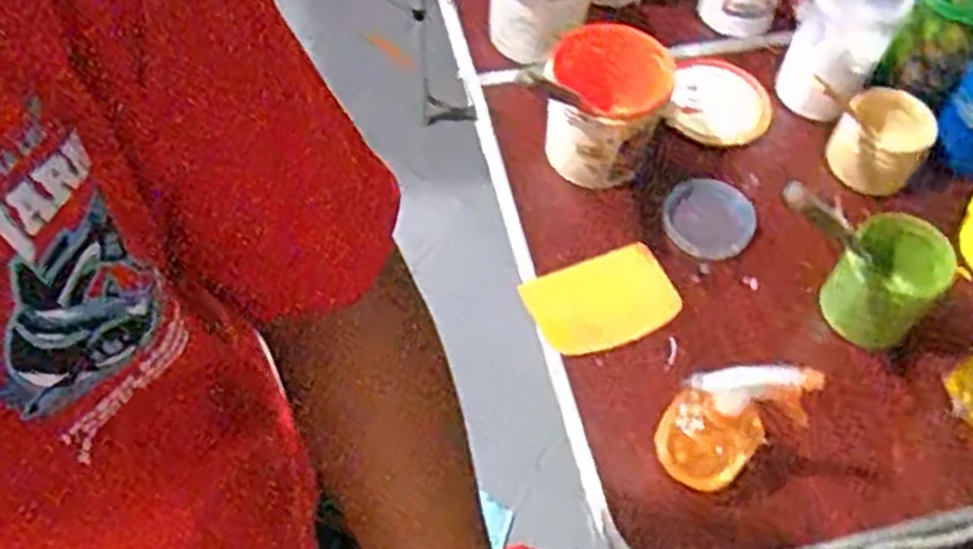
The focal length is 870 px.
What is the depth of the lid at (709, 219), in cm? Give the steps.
Edge pixels: (662, 219), (757, 219)
Real span ~ 10.1 cm
Span in pixels = 757 - 662 = 95 px
Depth = focal length * real span / span in pixels = 870 * 10.1 / 95 = 92.5 cm
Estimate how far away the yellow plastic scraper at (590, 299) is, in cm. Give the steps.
Edge pixels: (537, 327), (671, 281)
Real span ~ 13.7 cm
Span in pixels = sqrt((671 - 537)**2 + (327 - 281)**2) = 142 px
Depth = focal length * real span / span in pixels = 870 * 13.7 / 142 = 83.9 cm
